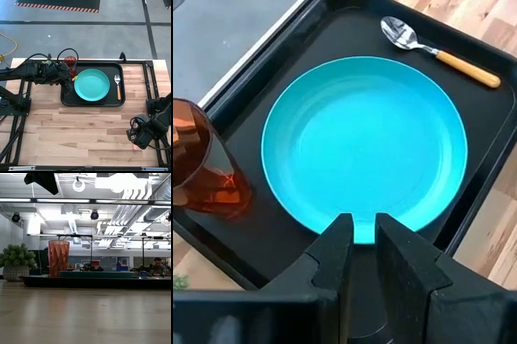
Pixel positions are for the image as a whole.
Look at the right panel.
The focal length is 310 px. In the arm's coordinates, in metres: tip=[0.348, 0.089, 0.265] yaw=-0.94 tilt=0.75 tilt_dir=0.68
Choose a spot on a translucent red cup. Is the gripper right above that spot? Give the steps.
Translucent red cup: pixel (174, 157)
Spot straight below the gripper: (360, 282)
Gap right in the picture ≈ -0.183 m
Gap up in the picture ≈ 0.112 m
Picture right, in the arm's axes = (cos(yaw), sin(yaw)) = (cos(-0.94), sin(-0.94)) = (0.590, -0.808)
Picture up, in the arm's axes = (-sin(yaw), cos(yaw)) = (0.808, 0.590)
Move = gap right × picture right + gap up × picture up = -0.183 × (0.590, -0.808) + 0.112 × (0.808, 0.590) = (-0.017, 0.214) m
Target = tip + move = (0.348, 0.089) + (-0.017, 0.214) = (0.331, 0.303) m
Distance to move = √((-0.017)² + 0.214²) = 0.215 m
Lined up (within 0.02 m)? 0.215 ≥ 0.02, so no
